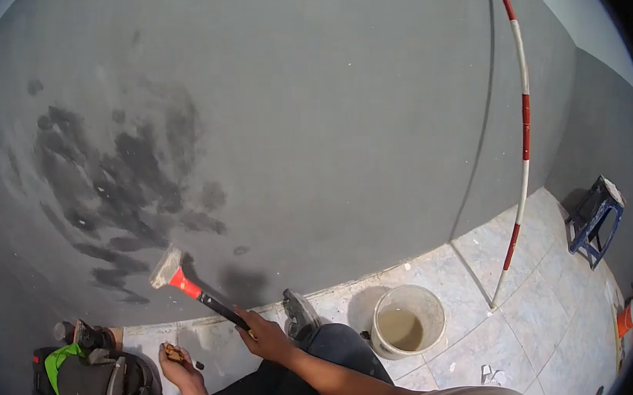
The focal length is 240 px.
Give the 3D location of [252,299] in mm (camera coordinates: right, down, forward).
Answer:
(-208, 337, 711)

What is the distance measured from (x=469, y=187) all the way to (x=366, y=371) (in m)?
0.698

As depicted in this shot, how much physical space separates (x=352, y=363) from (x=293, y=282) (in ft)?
1.110

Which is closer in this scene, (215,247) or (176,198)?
(176,198)

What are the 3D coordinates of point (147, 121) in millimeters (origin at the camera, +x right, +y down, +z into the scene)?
(-279, -132, 308)

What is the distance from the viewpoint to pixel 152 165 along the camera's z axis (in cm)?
35.8

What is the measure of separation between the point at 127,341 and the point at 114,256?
1.543 feet

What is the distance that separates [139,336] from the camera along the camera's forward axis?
23.69 inches

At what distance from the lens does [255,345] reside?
1.400 ft

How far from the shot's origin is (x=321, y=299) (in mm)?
778

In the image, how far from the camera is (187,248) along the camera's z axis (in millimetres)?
508

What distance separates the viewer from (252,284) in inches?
26.07

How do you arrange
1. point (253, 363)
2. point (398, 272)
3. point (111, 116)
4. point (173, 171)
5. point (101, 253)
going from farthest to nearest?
point (398, 272) → point (253, 363) → point (101, 253) → point (173, 171) → point (111, 116)

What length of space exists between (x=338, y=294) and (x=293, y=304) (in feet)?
0.650

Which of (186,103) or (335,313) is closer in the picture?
(186,103)

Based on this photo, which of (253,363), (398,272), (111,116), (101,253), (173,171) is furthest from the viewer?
(398,272)

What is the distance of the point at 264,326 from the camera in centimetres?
44.1

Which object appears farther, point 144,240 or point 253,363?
point 253,363

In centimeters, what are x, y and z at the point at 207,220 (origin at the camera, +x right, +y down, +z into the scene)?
(-23.7, 5.0, 47.7)

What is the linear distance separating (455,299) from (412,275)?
0.664 feet

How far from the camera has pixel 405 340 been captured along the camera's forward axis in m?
0.595

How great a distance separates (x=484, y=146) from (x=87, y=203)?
1.128 m

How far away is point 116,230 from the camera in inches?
15.90
